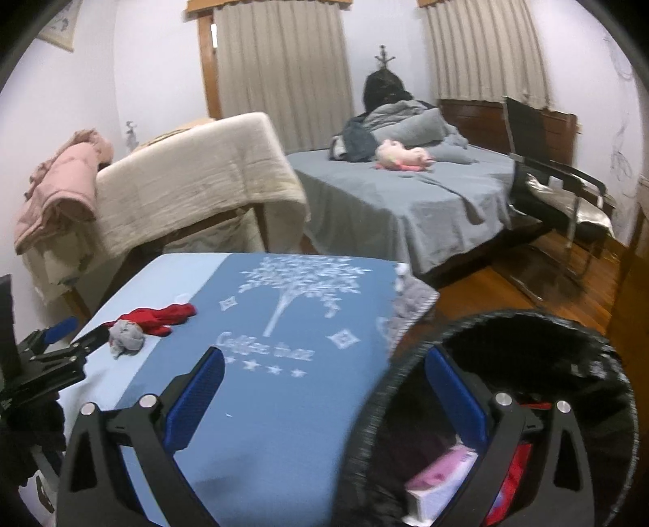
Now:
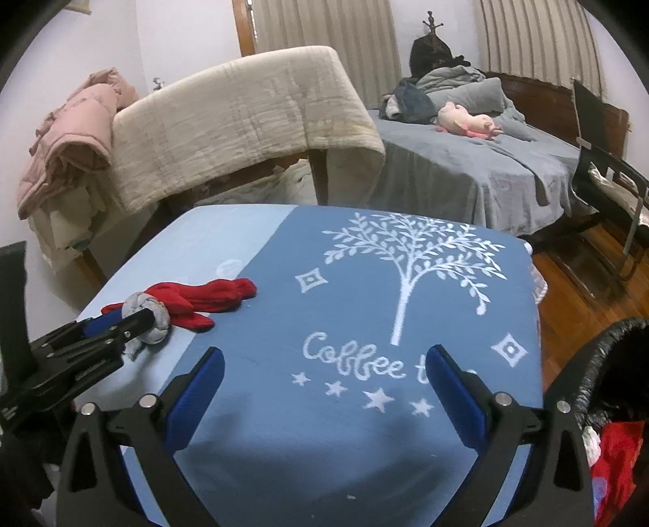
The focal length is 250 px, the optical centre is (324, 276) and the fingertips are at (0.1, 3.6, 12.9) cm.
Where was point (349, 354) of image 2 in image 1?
[240, 342]
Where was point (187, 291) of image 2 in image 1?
[155, 312]
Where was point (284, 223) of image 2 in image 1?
[220, 267]
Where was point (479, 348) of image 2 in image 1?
[319, 337]
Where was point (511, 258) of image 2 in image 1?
[375, 277]
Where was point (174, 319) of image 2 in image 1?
[147, 331]
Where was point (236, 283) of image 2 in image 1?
[184, 306]
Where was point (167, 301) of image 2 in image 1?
[142, 320]
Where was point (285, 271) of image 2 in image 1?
[214, 299]
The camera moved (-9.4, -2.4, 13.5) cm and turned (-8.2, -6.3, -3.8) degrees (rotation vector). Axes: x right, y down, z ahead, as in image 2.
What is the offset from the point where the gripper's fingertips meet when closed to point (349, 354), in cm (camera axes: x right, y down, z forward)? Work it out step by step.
In image 1: (240, 342)
Lens distortion: too large to triangulate
Depth ≈ 17.7 cm
Right of the camera ≈ 1.8 cm
Down from the camera ≈ 5.7 cm
From the fingertips = (right, down, depth) - fingertips = (1.8, 5.7, 17.7) - (0.1, 3.6, 12.9) = (1.7, 2.1, 4.8) cm
Between the fingers? no
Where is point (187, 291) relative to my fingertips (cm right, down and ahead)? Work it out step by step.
In image 1: (155, 312)
Lens distortion: too large to triangulate
Depth ≈ 22.5 cm
Right of the camera ≈ -13.9 cm
Down from the camera ≈ 1.5 cm
From the fingertips = (right, down, depth) - fingertips = (-13.9, 1.5, 22.5) - (0.1, 3.6, 12.9) = (-14.0, -2.1, 9.6) cm
Between the fingers? no
